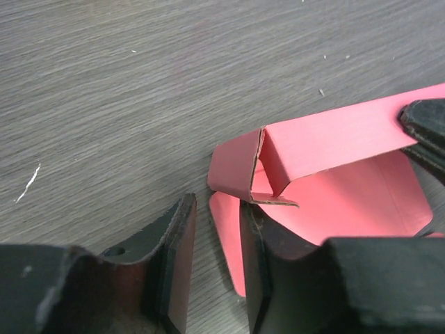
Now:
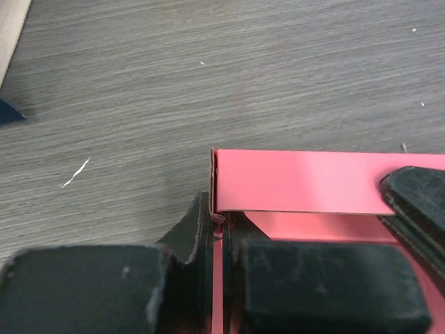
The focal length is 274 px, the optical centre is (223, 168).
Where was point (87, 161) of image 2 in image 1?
[38, 168]
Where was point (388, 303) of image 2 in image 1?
on the gripper
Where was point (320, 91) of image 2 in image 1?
[245, 59]
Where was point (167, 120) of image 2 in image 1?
[114, 109]
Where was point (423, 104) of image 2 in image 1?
[325, 57]
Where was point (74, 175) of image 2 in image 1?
[27, 185]
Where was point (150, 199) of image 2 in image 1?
[119, 187]
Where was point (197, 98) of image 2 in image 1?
[138, 84]
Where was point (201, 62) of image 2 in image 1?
[133, 51]
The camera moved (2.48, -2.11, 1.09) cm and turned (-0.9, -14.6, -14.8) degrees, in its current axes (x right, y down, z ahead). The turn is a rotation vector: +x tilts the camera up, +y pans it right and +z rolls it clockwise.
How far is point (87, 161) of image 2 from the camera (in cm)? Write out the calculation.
In image 1: (38, 168)
Lens distortion: small
Without the rotation = (38, 168) rotated by (0.9, 14.6, 14.8) degrees = (131, 131)
Parallax in x = 131 - 87 = 44 px
Pixels from centre = 131 - 223 = -92 px
Depth = (focal length * move right - pixels from centre * move ahead) / parallax = (274 * 2.48 - (-92) * 1.09) / 44 = (679.52 - (-100.28)) / 44 = 779.8 / 44 = 17.7 cm
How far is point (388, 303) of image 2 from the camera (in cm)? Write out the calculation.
In image 1: it moves with the camera, so can't triangulate
Depth by eye: about 3.0 cm
